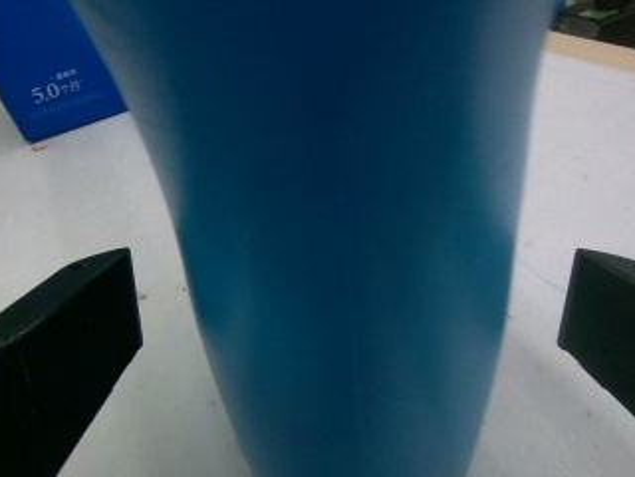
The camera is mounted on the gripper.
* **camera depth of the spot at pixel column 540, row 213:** 20 cm
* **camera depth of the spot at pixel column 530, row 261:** 18 cm
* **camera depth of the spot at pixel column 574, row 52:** 33 cm
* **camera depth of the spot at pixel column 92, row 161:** 27 cm
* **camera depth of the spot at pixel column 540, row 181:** 21 cm
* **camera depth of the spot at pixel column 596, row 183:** 21 cm
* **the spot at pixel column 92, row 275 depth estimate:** 8 cm
